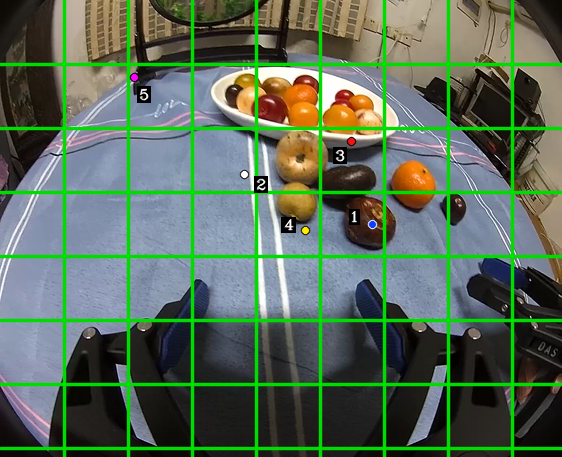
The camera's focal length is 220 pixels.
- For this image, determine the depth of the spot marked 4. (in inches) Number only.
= 6.1
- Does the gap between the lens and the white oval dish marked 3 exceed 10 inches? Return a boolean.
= false
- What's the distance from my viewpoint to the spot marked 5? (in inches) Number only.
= 14.8
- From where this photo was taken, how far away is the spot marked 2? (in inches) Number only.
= 7.3
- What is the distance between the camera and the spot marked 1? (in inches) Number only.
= 5.5
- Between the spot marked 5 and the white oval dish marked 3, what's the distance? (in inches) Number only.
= 23.1
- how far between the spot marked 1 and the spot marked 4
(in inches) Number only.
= 1.9
